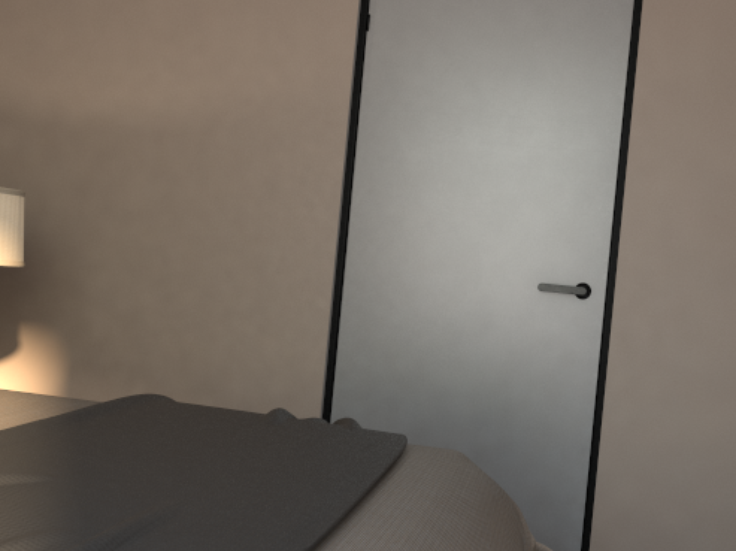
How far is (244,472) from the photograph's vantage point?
6.84ft

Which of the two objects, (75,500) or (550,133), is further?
(550,133)

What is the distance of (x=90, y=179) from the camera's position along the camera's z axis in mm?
4881

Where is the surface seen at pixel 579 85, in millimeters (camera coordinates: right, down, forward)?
(751, -670, 4642)

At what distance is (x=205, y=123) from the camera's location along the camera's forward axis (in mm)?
4811

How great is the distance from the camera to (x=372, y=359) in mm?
4756

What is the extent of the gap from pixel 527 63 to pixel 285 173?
952 millimetres

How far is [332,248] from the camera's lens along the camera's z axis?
4.73 m

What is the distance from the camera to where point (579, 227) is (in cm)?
464

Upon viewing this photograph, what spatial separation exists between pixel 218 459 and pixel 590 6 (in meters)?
2.95

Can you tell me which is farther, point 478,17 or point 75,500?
point 478,17

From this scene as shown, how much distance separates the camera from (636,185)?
455 centimetres

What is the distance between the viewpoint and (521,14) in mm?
4682

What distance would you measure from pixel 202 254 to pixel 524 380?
49.4 inches

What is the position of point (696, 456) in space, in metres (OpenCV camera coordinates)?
(1.14, 0.62, 4.51)

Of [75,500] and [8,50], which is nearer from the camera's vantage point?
[75,500]

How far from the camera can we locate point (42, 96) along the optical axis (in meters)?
4.92

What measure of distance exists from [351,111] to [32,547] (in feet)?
11.0

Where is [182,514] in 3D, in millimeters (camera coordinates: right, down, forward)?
(-246, 317, 1741)

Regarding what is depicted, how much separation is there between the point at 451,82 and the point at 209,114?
2.91 feet

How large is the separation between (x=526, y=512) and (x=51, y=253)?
1.99 meters
